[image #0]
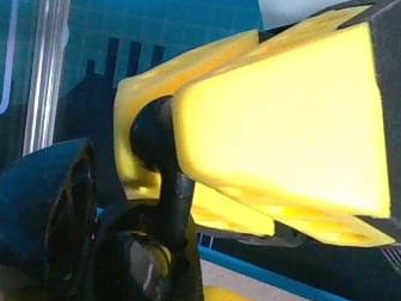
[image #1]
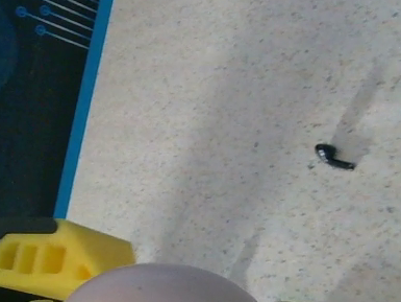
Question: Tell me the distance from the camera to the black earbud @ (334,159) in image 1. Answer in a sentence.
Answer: The distance between the lens and the black earbud @ (334,159) in image 1 is 322 mm.

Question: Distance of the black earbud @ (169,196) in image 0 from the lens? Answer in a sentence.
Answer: In camera coordinates, the black earbud @ (169,196) in image 0 has a depth of 81 mm.

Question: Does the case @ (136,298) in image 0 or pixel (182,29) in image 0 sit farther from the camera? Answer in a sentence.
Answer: As for the case @ (136,298) in image 0 and pixel (182,29) in image 0, the farther away is pixel (182,29) in image 0.

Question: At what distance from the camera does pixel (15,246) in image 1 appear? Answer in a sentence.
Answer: Measured from the camera, pixel (15,246) in image 1 is 145 mm away.

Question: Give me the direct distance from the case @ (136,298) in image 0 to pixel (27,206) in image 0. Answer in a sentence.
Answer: Between the case @ (136,298) in image 0 and pixel (27,206) in image 0, the distance is 21 mm.

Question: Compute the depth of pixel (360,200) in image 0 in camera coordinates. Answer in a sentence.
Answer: The depth of pixel (360,200) in image 0 is 82 mm.

